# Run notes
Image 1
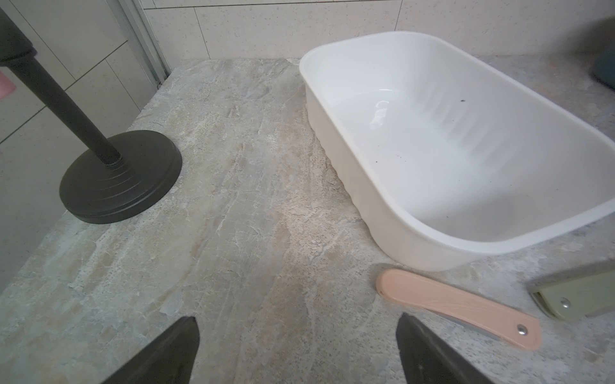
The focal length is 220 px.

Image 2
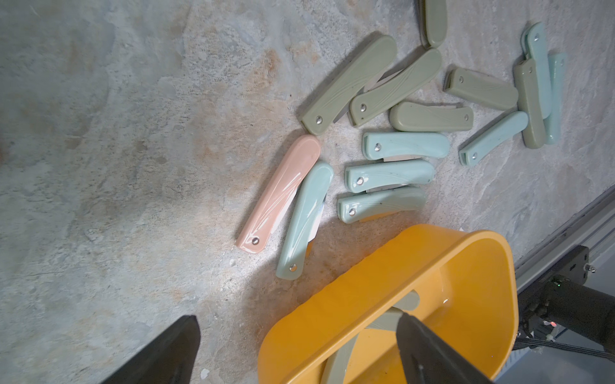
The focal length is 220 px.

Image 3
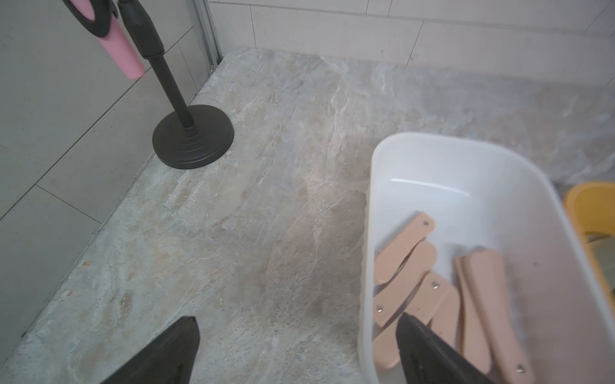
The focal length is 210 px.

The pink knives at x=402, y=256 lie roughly 17.0 cm from the fingertips.
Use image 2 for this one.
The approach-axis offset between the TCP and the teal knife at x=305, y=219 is 8.6 cm.
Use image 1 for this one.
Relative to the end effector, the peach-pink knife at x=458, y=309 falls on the right.
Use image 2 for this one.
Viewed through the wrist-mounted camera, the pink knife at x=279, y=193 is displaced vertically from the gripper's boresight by 2.1 cm up.
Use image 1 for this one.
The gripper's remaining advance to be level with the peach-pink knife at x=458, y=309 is 3.2 cm.
